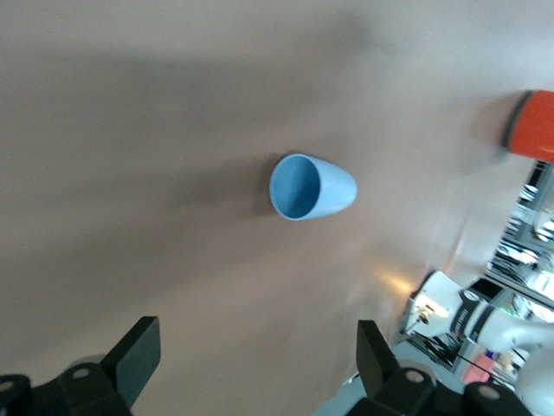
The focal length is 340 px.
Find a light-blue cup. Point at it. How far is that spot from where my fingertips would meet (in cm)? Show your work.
Where the fingertips would meet: pixel (258, 338), depth: about 16.4 cm
Light-blue cup: pixel (310, 186), depth: about 46.2 cm
Ahead = object depth - fingertip depth = 46.2 - 16.4 = 29.8 cm
Right of the fingertips: about 5.2 cm
Down from the fingertips: about -9.7 cm
Distance = sqrt(ahead^2 + right^2 + down^2) = sqrt(29.8^2 + 5.2^2 + (-9.7)^2) = 31.8 cm
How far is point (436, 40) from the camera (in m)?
0.542
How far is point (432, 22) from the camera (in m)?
0.515
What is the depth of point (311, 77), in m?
0.398
